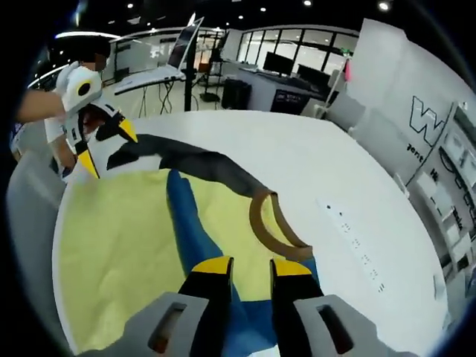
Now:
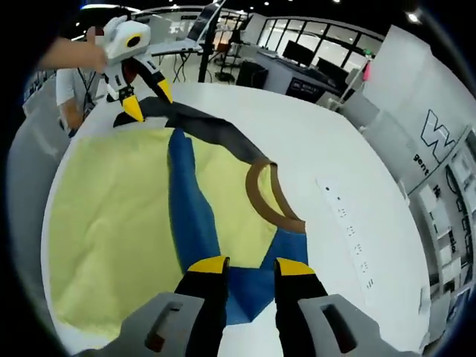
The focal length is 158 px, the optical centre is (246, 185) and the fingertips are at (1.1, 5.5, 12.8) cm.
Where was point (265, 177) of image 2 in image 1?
[268, 208]
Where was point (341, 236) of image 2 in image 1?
[347, 251]
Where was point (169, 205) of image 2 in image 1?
[178, 252]
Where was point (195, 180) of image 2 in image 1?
[199, 223]
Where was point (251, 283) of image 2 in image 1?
[268, 313]
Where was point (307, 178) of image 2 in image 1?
[308, 201]
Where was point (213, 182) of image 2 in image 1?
[217, 222]
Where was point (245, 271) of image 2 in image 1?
[261, 303]
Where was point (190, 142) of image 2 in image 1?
[187, 183]
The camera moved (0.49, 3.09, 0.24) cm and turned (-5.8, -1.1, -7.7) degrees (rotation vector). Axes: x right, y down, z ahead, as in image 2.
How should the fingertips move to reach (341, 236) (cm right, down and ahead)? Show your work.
Same point in image 1: (347, 251)
Lens distortion: too large to triangulate
Estimated depth ≈ 24.0 cm
Right of the camera ≈ 17.2 cm
Down from the camera ≈ 9.3 cm
Offset = (right, down, depth) − fingertips = (17.2, 9.3, 24.0) − (1.1, 5.5, 12.8) = (16.1, 3.8, 11.2) cm
If I closed now, would that point be between the fingertips? no
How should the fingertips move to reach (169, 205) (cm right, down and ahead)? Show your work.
Same point in image 1: (178, 252)
Lens distortion: too large to triangulate
Estimated depth ≈ 18.9 cm
Right of the camera ≈ -10.2 cm
Down from the camera ≈ 2.6 cm
Offset = (right, down, depth) − fingertips = (-10.2, 2.6, 18.9) − (1.1, 5.5, 12.8) = (-11.3, -2.9, 6.1) cm
If I closed now, would that point be between the fingertips? no
